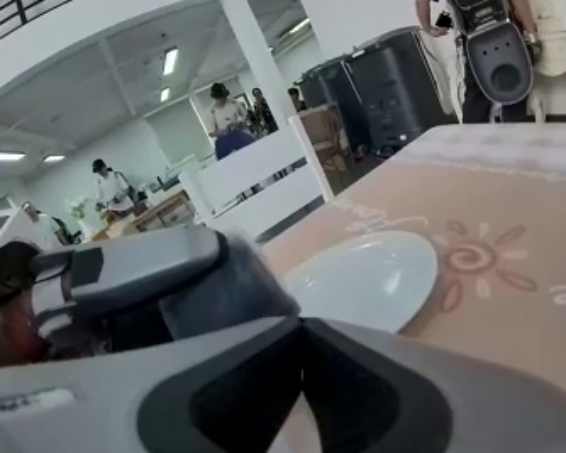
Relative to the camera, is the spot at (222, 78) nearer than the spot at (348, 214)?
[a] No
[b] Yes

[a] No

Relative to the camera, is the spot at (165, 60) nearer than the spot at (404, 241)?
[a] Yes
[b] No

[b] No

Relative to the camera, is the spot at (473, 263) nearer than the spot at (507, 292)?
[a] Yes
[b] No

[b] No

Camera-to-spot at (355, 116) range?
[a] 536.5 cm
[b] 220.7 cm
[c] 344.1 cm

[b] 220.7 cm

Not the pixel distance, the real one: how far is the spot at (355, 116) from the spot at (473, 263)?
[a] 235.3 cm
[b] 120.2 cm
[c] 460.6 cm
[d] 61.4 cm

[a] 235.3 cm

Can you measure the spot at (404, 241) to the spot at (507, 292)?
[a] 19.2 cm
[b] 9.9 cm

[b] 9.9 cm

